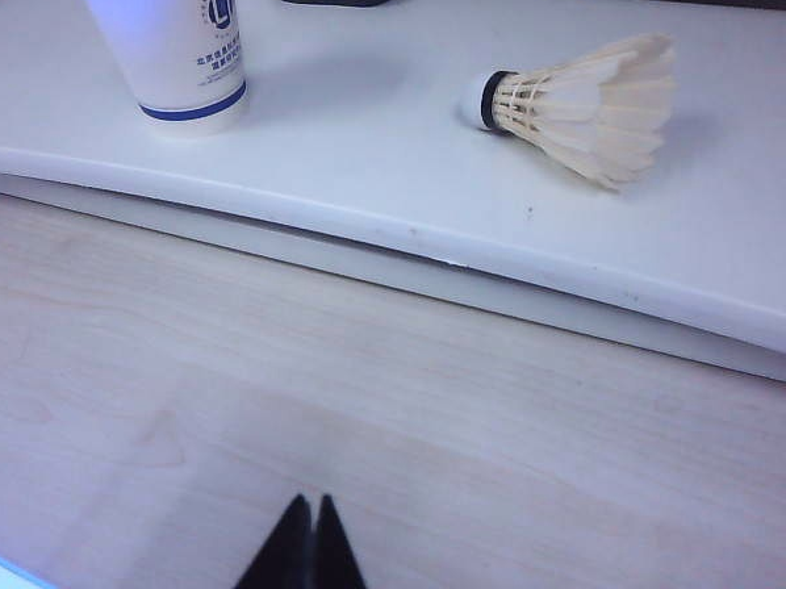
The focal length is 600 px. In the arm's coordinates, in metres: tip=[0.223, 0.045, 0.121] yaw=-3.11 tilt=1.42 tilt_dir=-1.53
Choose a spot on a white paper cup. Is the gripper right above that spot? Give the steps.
White paper cup: pixel (164, 16)
Spot straight below the gripper: below the picture
Offset right in the picture ≈ -0.082 m
Offset up in the picture ≈ 0.213 m
Picture right, in the arm's axes = (cos(yaw), sin(yaw)) = (cos(-3.11), sin(-3.11)) = (-1.000, -0.032)
Picture up, in the arm's axes = (-sin(yaw), cos(yaw)) = (0.032, -1.000)
Move = offset right × picture right + offset up × picture up = -0.082 × (-1.000, -0.032) + 0.213 × (0.032, -1.000) = (0.089, -0.210) m
New position = tip + move = (0.223, 0.045) + (0.089, -0.210) = (0.312, -0.165) m
Length of the move = √(0.089² + (-0.210)²) = 0.228 m
Lined up (within 0.02 m)? 0.228 ≥ 0.02, so no
